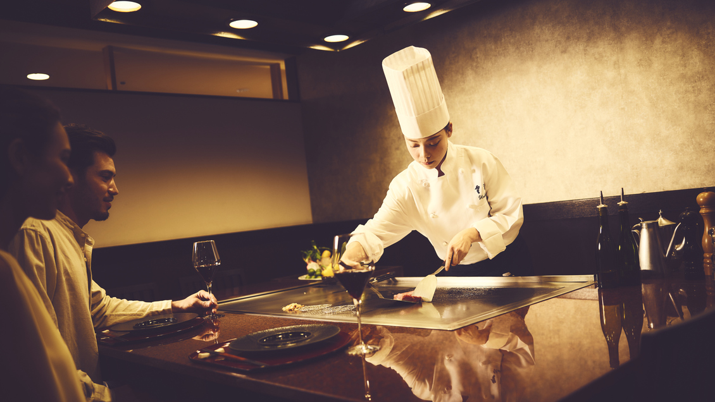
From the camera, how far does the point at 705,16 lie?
9.36 feet

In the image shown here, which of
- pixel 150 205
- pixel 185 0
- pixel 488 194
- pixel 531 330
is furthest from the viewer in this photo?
pixel 150 205

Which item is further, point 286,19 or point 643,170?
point 643,170

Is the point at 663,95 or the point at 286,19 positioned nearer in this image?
the point at 286,19

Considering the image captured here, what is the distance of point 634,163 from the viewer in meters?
3.18

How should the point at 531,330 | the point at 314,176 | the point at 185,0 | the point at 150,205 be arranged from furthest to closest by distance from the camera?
the point at 314,176, the point at 150,205, the point at 185,0, the point at 531,330

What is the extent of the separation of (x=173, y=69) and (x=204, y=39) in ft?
1.32

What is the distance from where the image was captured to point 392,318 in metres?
1.33

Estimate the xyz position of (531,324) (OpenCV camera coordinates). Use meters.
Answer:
(0.39, 0.28, 1.11)

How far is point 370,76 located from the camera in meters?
4.55

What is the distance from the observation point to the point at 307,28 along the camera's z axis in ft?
6.33

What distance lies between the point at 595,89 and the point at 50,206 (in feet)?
11.0

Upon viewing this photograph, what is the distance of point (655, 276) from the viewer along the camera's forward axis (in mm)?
1456

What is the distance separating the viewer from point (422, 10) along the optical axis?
1.96 metres

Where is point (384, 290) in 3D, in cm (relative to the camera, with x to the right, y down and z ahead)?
(10, 33, 185)

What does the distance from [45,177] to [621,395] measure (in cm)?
103

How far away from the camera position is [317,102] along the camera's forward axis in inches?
197

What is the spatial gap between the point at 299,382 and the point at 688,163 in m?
2.98

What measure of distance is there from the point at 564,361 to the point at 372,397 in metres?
0.33

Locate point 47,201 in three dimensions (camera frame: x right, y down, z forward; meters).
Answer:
(-0.47, 0.00, 0.75)

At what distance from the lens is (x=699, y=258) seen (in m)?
1.37

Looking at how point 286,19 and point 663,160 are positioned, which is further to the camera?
point 663,160

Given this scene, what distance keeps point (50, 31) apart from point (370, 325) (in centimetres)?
380
